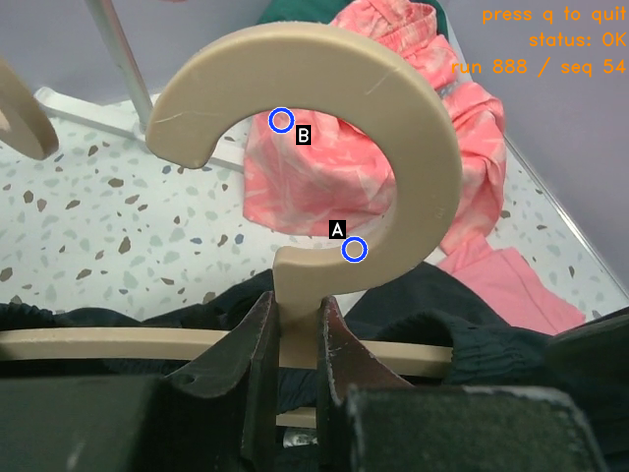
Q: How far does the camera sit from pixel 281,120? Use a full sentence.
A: From the lens, pixel 281,120 is about 19.7 inches away.
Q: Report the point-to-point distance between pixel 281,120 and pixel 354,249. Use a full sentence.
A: The distance from pixel 281,120 to pixel 354,249 is 16.6 inches.
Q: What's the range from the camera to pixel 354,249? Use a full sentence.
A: From the lens, pixel 354,249 is about 4.5 inches away.
